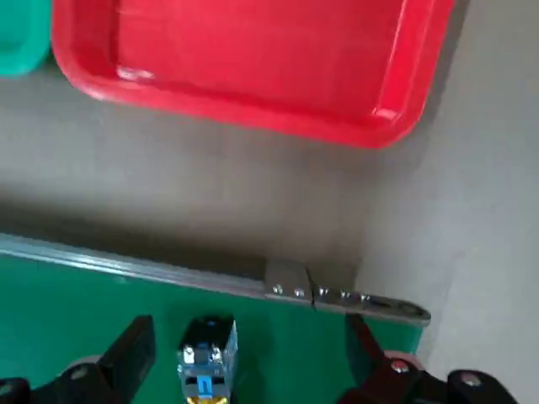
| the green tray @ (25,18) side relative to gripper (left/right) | left |
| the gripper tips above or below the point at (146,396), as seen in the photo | above |
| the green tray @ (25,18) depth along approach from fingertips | 11.3 cm |
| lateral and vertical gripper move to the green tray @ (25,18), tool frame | left by 17.8 cm; up by 18.3 cm |
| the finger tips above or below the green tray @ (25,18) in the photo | below |
